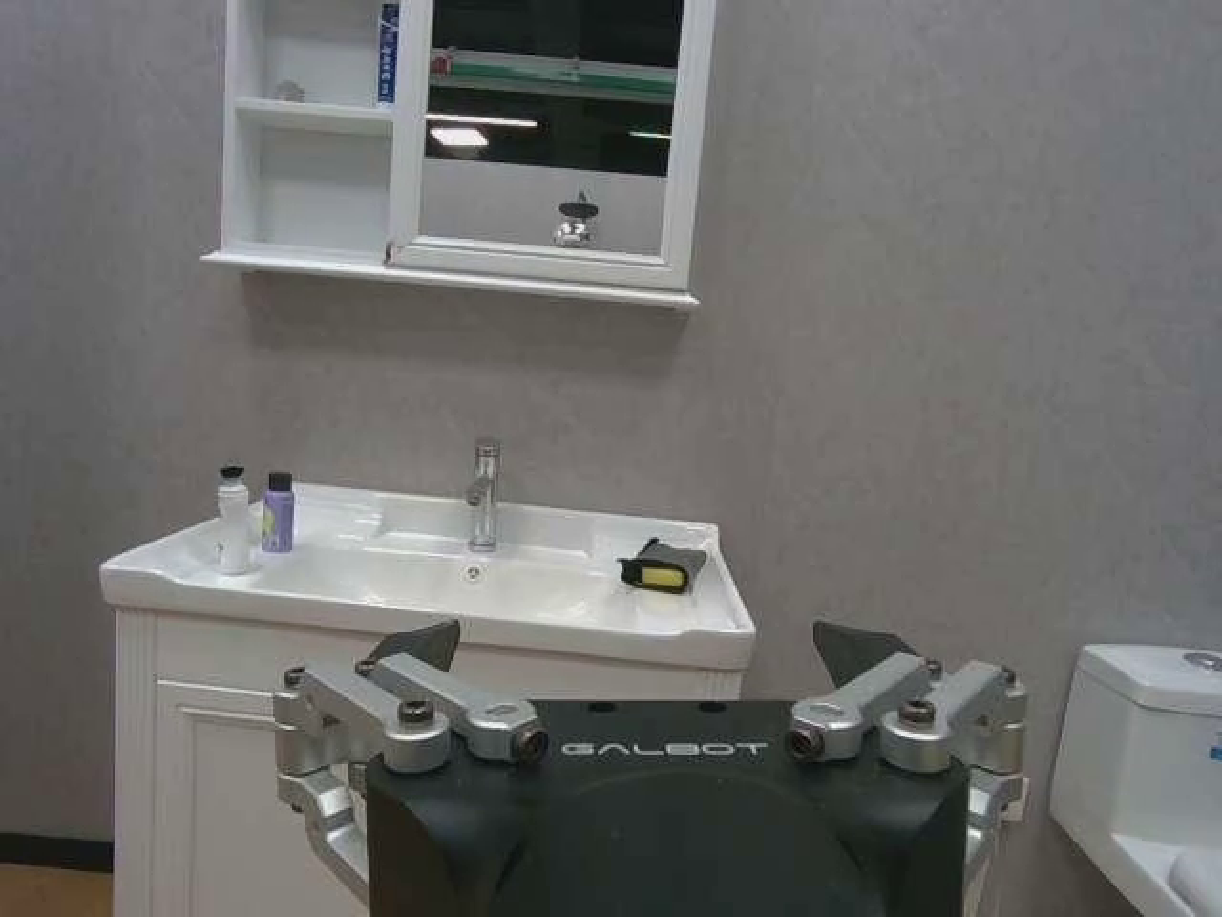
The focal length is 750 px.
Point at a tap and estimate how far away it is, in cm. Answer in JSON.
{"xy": [482, 495], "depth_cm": 118.0}
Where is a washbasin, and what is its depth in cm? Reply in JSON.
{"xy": [379, 562], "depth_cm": 124.2}
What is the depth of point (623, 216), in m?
1.210
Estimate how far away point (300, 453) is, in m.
1.358
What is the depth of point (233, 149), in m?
1.192
